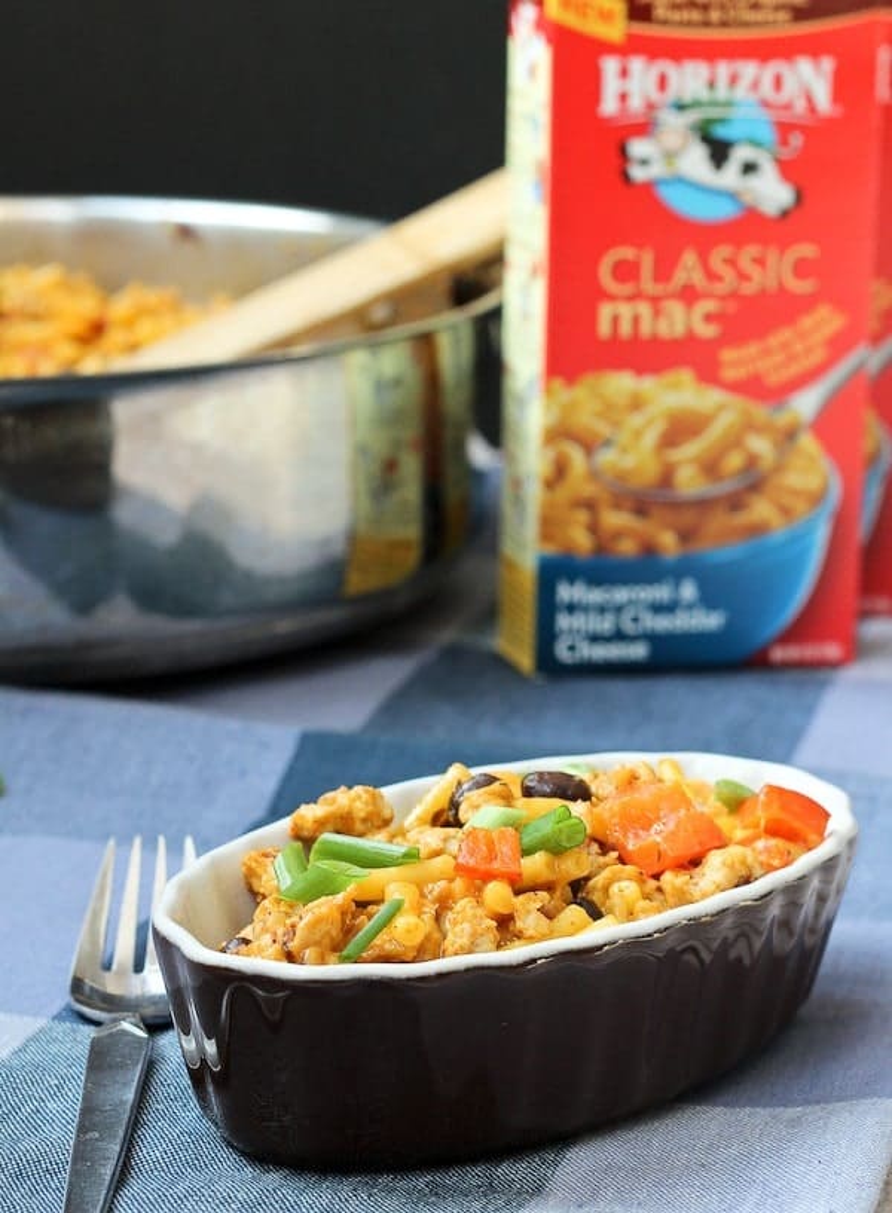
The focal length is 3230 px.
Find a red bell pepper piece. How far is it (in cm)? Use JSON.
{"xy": [659, 828], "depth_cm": 72.7}
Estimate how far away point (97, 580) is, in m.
0.967
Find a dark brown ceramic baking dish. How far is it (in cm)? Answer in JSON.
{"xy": [488, 1010], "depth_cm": 67.1}
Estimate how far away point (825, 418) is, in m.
1.025
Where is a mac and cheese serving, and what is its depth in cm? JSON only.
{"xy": [512, 861], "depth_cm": 69.9}
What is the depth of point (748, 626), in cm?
103.8
